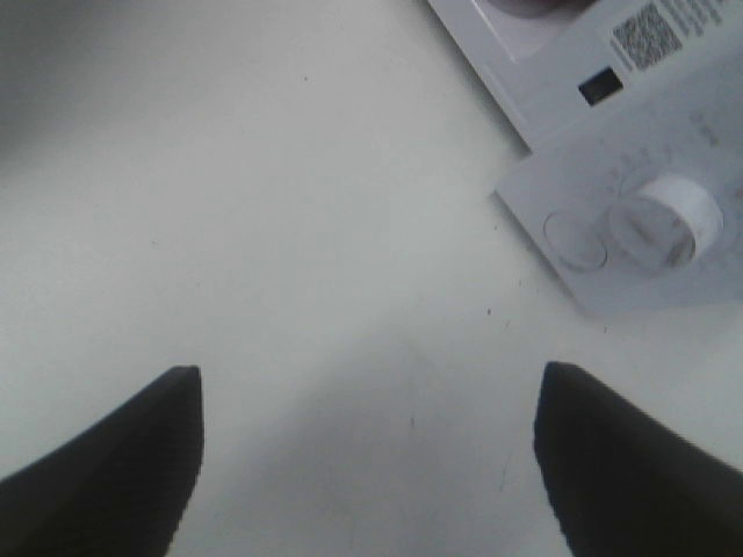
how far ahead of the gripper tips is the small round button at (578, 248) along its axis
about 6.8 inches
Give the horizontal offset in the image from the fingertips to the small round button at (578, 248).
4.3 inches to the right
